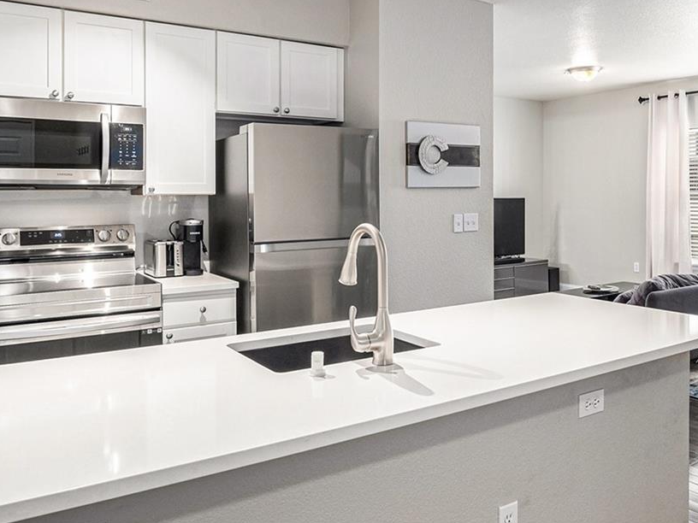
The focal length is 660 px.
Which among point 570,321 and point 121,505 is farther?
point 570,321

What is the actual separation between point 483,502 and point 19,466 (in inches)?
44.2

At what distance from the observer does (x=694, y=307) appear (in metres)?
4.43

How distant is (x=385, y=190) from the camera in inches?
151

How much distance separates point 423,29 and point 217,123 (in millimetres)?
1379

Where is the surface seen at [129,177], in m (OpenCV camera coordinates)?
(-1.11, -0.44, 3.47)

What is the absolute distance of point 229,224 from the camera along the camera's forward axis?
379 cm

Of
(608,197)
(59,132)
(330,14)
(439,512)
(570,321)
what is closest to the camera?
(439,512)

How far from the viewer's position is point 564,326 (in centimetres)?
227

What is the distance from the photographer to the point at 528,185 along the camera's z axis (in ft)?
27.6

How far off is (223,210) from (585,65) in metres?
3.90

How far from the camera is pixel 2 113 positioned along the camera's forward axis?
318 centimetres

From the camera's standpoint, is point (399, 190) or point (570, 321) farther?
point (399, 190)

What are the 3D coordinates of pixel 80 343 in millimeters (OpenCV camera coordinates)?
(-1228, 364, 3265)

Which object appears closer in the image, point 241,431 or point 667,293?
point 241,431

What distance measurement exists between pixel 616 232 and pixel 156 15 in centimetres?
597

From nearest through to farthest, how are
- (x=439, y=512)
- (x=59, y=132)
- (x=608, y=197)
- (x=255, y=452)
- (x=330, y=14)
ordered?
1. (x=255, y=452)
2. (x=439, y=512)
3. (x=59, y=132)
4. (x=330, y=14)
5. (x=608, y=197)

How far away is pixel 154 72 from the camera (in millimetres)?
3534

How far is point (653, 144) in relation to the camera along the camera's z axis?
6.95m

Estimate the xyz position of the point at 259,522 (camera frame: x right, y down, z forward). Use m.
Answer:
(-0.18, 0.54, 1.48)

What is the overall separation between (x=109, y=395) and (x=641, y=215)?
22.8 feet

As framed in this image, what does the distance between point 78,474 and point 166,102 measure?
274 centimetres

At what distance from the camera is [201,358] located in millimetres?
1928
